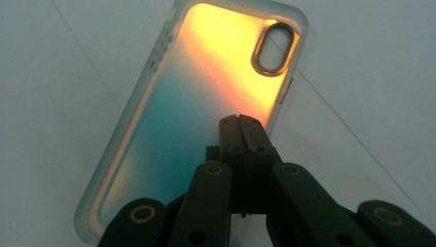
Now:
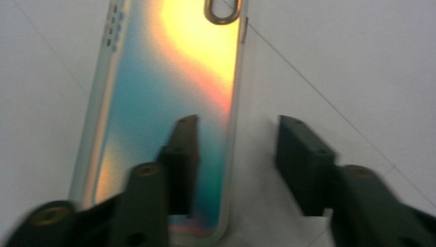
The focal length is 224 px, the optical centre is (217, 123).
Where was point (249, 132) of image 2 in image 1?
hidden
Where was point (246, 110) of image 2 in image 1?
hidden
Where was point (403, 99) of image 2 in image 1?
out of view
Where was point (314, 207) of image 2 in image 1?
on the gripper
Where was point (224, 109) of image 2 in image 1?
hidden
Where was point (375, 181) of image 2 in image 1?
on the gripper
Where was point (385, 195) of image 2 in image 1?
on the gripper
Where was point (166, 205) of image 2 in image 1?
on the gripper
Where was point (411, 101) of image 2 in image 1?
out of view
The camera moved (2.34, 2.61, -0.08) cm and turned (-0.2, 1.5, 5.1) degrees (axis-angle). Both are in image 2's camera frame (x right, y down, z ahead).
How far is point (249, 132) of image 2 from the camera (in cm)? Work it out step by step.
Same point in image 1: hidden, so can't triangulate
Depth by eye ~ 11.3 cm
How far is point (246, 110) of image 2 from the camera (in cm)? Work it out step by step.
Same point in image 1: hidden, so can't triangulate
Depth by eye ~ 11.5 cm
